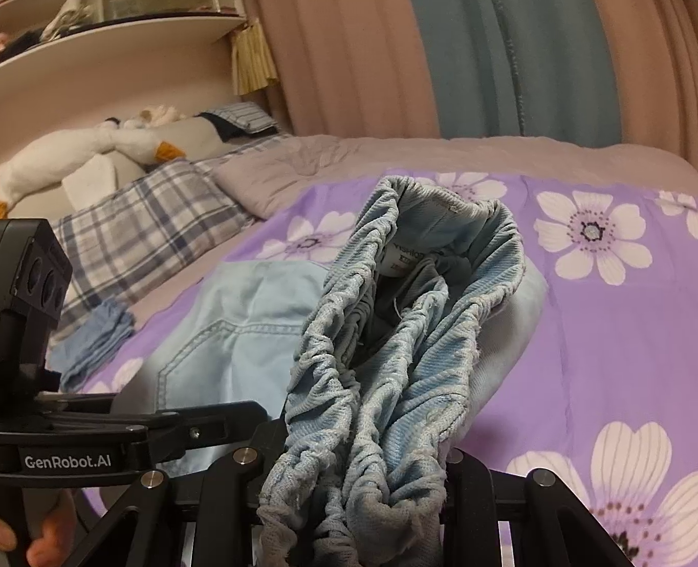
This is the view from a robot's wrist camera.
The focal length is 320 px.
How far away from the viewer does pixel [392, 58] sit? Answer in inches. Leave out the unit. 44.8
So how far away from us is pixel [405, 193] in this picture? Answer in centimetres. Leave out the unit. 9.4
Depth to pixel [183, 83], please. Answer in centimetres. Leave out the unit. 121.0
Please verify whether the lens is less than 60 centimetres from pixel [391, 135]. no
